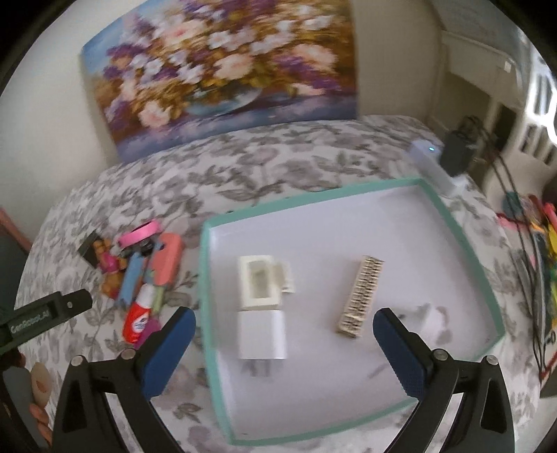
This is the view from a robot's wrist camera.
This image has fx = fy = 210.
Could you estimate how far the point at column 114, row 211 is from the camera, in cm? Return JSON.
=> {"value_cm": 32.2}
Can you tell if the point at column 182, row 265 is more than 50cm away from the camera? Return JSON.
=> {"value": false}
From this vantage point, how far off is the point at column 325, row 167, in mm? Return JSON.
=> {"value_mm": 303}
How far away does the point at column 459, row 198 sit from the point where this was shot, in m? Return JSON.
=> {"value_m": 0.252}
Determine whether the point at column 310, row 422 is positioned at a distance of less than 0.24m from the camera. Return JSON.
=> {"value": true}
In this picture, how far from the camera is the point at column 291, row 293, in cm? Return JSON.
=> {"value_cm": 20.6}
